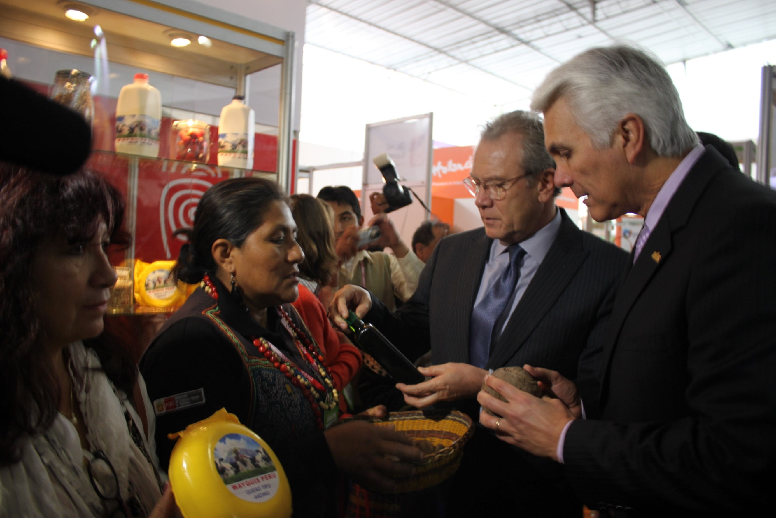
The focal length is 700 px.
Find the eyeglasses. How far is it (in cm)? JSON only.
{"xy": [490, 186], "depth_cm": 178.4}
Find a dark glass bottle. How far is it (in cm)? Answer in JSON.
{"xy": [383, 351], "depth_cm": 154.3}
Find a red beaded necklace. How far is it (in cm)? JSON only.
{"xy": [289, 366], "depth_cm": 155.7}
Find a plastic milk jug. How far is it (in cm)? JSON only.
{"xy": [138, 118], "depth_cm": 195.7}
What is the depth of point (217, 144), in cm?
218.7
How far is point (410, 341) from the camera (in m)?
2.027
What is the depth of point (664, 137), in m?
1.281
